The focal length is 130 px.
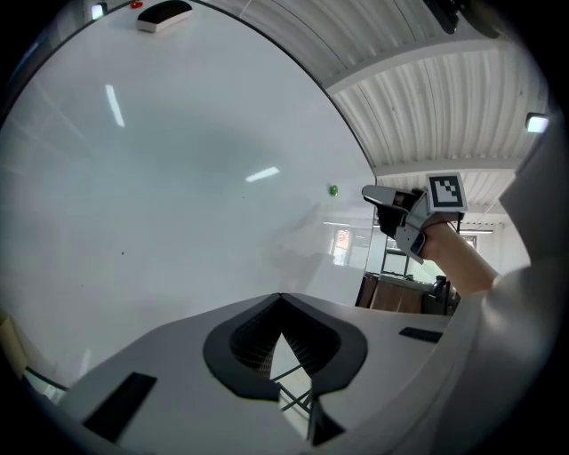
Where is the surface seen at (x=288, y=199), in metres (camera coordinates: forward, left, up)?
(0.240, -0.009, 0.046)

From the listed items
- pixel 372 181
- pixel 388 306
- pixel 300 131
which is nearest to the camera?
pixel 300 131

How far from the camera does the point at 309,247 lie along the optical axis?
290 mm

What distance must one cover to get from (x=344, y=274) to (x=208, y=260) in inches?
17.45

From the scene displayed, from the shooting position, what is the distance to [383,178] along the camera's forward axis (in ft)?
6.940

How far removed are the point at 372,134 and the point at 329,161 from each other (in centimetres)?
202.2

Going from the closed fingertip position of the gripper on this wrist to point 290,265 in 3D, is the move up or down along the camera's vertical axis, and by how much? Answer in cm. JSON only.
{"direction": "down", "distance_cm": 2.5}

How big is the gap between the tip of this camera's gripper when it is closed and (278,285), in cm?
14.2

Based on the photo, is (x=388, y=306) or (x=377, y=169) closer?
(x=388, y=306)

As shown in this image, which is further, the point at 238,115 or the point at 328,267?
the point at 328,267

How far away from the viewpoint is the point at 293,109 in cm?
23.8

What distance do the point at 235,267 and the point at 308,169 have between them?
237 mm

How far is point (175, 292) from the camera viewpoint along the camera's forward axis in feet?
0.421

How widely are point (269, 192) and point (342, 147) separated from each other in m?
0.347

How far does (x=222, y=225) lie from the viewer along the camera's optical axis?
6.59 inches

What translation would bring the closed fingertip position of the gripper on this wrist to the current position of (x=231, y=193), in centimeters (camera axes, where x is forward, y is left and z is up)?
(6.2, 7.8, 9.6)

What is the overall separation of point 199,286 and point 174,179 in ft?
0.445

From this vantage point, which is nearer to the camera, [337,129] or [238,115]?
[238,115]

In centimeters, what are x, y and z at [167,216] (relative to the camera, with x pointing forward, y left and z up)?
(12.3, 13.0, 1.0)

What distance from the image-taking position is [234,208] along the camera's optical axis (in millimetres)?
176

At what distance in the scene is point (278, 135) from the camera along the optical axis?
21.7 centimetres

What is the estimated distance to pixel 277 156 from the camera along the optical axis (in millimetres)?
219

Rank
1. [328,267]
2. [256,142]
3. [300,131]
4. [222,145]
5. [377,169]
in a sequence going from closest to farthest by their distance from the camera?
[222,145] < [256,142] < [300,131] < [328,267] < [377,169]

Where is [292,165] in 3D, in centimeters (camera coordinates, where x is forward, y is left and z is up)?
(24.4, -1.8, 11.3)

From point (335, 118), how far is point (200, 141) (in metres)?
0.435

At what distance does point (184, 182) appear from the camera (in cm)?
13.3

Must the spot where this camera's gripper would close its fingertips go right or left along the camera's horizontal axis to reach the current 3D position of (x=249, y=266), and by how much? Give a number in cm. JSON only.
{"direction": "left", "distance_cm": 6.0}
